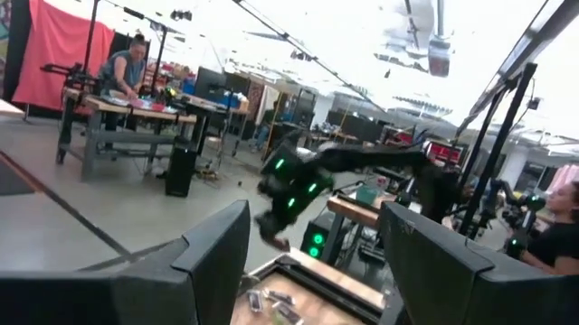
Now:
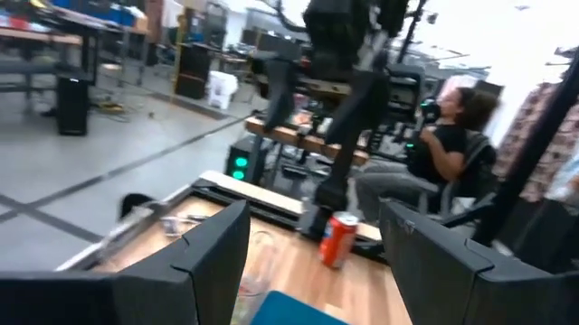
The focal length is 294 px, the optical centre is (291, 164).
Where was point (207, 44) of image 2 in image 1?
[296, 124]
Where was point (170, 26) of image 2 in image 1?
[266, 108]
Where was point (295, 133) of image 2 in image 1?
[376, 216]
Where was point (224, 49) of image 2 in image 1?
[311, 128]
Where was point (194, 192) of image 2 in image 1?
[277, 268]
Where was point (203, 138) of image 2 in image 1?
hidden
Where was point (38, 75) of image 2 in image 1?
[161, 145]
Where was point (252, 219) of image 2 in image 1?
[333, 308]
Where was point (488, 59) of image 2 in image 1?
out of view
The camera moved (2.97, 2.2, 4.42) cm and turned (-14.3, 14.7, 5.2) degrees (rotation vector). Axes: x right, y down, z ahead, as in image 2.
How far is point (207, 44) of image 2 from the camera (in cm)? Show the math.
In image 1: (296, 124)
Lens distortion: small
Without the rotation = (296, 124) rotated by (14.3, -14.7, -5.2) degrees = (209, 45)
Parallax in x = 209 - 207 = 2 px, too small to triangulate
Depth by eye: about 510.6 cm
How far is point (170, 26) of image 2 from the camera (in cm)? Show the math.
In image 1: (266, 108)
Lens distortion: small
Without the rotation = (266, 108) rotated by (14.3, -14.7, -5.2) degrees = (171, 26)
Parallax in x = 171 - 170 = 1 px, too small to triangulate
Depth by eye: about 502.7 cm
